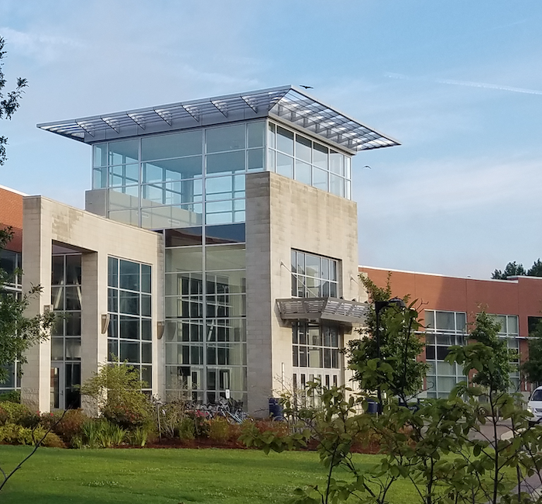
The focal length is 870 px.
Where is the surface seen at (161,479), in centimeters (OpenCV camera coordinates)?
(-199, 413, 1572)

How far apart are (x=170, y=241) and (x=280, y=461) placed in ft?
65.9

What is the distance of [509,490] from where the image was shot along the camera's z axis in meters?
6.08

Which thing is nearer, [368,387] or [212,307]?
[368,387]

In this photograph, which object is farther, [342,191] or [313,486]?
[342,191]

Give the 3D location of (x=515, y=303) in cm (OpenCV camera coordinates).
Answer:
(1628, 343, 5769)

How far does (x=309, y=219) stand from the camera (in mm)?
39844

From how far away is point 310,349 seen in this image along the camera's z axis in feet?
128

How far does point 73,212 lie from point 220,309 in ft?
26.9

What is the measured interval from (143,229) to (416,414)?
32.7 meters

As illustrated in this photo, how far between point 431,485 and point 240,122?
33.5 meters

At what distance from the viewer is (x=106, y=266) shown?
34.8 m

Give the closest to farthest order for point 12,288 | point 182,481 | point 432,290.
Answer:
point 182,481
point 12,288
point 432,290

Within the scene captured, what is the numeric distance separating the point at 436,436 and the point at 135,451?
56.0ft

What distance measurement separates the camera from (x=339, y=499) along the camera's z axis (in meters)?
5.76

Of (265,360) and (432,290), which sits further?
(432,290)

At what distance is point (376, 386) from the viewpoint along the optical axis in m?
6.09

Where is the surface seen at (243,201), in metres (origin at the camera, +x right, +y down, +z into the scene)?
(-1.21, -2.22, 37.97)

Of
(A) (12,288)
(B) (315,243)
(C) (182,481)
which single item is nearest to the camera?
(C) (182,481)

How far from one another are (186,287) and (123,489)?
79.0 ft

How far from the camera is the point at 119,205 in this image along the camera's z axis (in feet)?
131

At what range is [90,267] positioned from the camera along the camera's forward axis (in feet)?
112

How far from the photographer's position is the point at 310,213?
39906 millimetres
